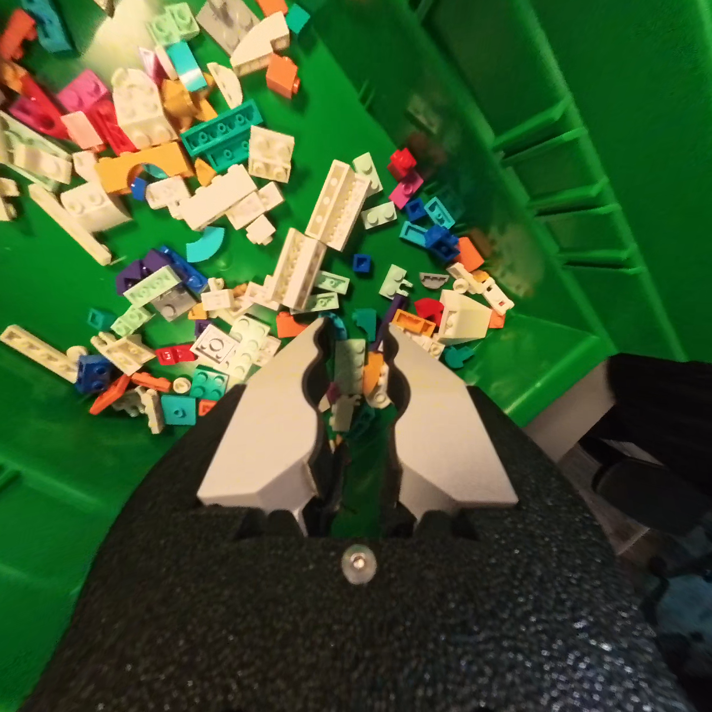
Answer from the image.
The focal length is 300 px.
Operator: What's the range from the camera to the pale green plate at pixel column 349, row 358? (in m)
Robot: I'd estimate 0.162 m.
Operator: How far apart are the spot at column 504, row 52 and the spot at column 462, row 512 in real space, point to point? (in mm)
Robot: It's about 109 mm.
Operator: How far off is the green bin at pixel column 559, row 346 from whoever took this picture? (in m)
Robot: Estimated at 0.140 m.
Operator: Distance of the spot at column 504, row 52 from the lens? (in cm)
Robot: 7.4 cm or so.
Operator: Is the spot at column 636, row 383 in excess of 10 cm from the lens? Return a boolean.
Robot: True
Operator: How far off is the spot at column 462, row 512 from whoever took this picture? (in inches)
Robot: Its depth is about 2.4 in.
